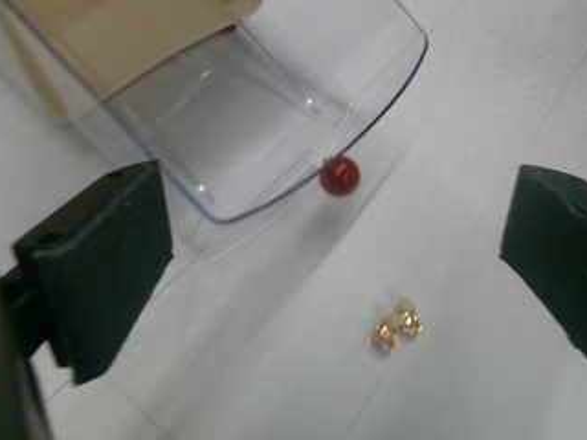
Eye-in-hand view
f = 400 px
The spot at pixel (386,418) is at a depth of 156 millimeters.
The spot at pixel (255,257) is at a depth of 176 millimeters.
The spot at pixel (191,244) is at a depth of 174 millimeters.
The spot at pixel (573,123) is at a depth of 244 millimeters.
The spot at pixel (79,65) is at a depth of 180 millimeters.
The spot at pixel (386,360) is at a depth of 166 millimeters.
